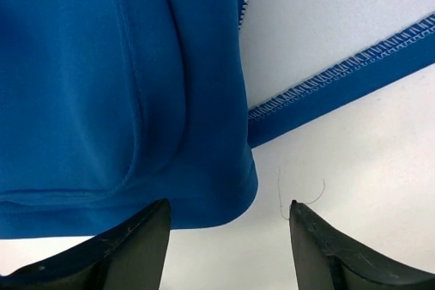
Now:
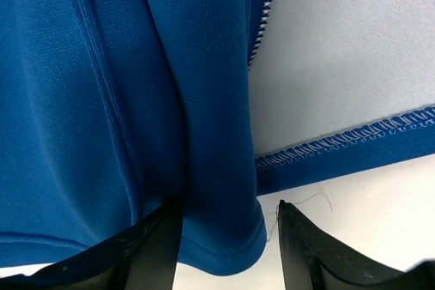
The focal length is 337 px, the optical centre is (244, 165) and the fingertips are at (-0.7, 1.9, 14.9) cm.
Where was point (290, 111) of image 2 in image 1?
[276, 60]
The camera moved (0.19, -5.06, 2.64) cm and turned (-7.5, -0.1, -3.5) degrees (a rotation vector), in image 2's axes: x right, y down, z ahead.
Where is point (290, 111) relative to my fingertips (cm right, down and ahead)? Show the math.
Same point in image 1: (276, 60)
Lens distortion: small
Corrected for the turn = (276, 60) rotated by (7.5, 0.1, 3.5) degrees = (286, 12)
Shift in y = 12 - 111 = -99 px
Pixels from centre = 12 - 165 = -153 px
Depth = (focal length * move down - pixels from centre * move ahead) / shift = (337 * (-5.06) - (-153) * 2.64) / (-99) = (-1705.22 - (-403.92)) / (-99) = -1301.3 / (-99) = 13.1 cm
Right of the camera = (x - centre x) * depth / focal length = (290 - 244) * 13.1 / 337 = 1.8 cm
Down from the camera = (y - centre y) * depth / focal length = (111 - 165) * 13.1 / 337 = -2.1 cm
Offset = (right, down, depth) - fingertips = (1.8, -2.1, 13.1) - (-0.7, 1.9, 14.9) = (2.5, -4.0, -1.8) cm
Is that point where the fingertips would close? no
